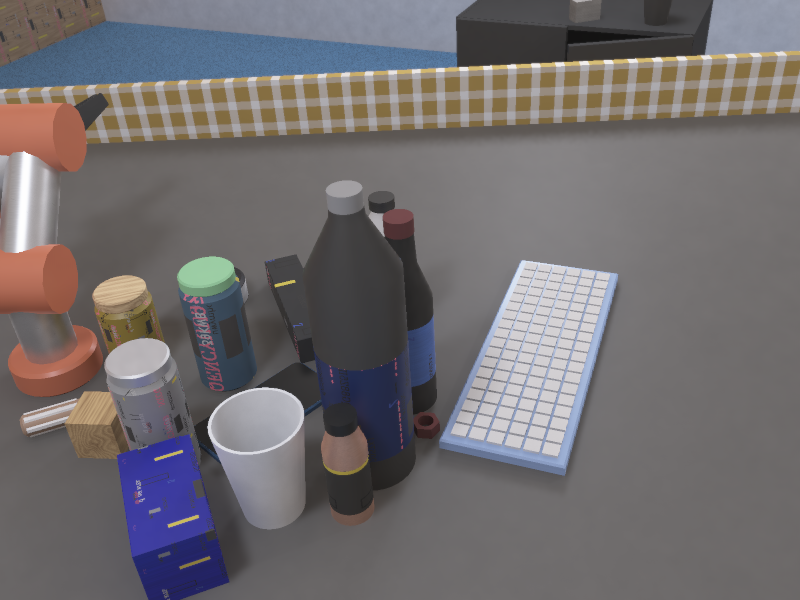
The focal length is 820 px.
| the bottle at (362, 331) distance from the box at (170, 520) | 0.230 m |
| the spot at pixel (505, 305) / the jar at (125, 311) distance | 0.454 m |
| 3D dist the spot at pixel (435, 221) to the spot at pixel (415, 213) | 0.041 m |
